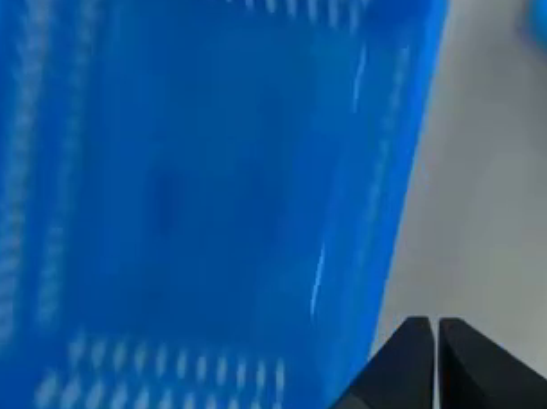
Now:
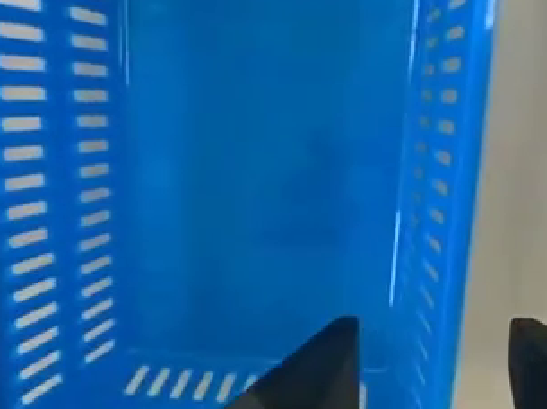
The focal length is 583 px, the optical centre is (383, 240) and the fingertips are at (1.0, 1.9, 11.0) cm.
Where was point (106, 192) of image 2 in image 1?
[71, 177]
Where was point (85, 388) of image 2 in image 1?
[31, 353]
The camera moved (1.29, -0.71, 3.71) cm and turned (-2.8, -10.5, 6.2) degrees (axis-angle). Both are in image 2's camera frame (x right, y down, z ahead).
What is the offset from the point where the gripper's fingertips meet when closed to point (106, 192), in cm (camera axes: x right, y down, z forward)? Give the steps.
Match in image 1: (71, 177)
Lens distortion: small
Without the rotation = (71, 177) rotated by (2.8, 10.5, -6.2) degrees = (190, 180)
Parallax in x = 190 - 106 = 84 px
Pixels from centre = 190 - 383 = -193 px
Depth = (focal length * move right - pixels from centre * move ahead) / parallax = (583 * 1.29 - (-193) * 3.71) / 84 = (752.07 - (-716.03)) / 84 = 1468.1 / 84 = 17.5 cm
Right of the camera = (x - centre x) * depth / focal length = (106 - 383) * 17.5 / 583 = -8.3 cm
Down from the camera = (y - centre y) * depth / focal length = (192 - 240) * 17.5 / 583 = -1.4 cm
From the fingertips = (right, down, depth) - fingertips = (-8.3, -1.4, 17.5) - (1.0, 1.9, 11.0) = (-9.3, -3.3, 6.5) cm
Between the fingers? no
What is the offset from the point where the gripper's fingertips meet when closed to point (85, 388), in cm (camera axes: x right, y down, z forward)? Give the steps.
Match in image 1: (31, 353)
Lens distortion: small
Without the rotation = (31, 353) rotated by (2.8, 10.5, -6.2) degrees = (177, 344)
Parallax in x = 177 - 85 = 92 px
Pixels from centre = 177 - 383 = -206 px
Depth = (focal length * move right - pixels from centre * move ahead) / parallax = (583 * 1.29 - (-206) * 3.71) / 92 = (752.07 - (-764.26)) / 92 = 1516.33 / 92 = 16.5 cm
Right of the camera = (x - centre x) * depth / focal length = (85 - 383) * 16.5 / 583 = -8.4 cm
Down from the camera = (y - centre y) * depth / focal length = (388 - 240) * 16.5 / 583 = 4.2 cm
From the fingertips = (right, down, depth) - fingertips = (-8.4, 4.2, 16.5) - (1.0, 1.9, 11.0) = (-9.4, 2.3, 5.5) cm
Between the fingers? no
